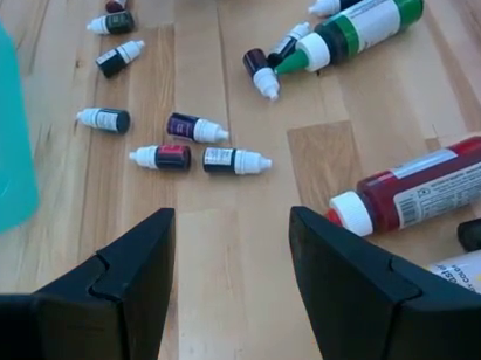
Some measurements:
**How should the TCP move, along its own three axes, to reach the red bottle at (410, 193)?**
4.3 in to the right, then 1.4 in down, then 3.9 in forward

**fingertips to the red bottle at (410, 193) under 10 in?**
yes

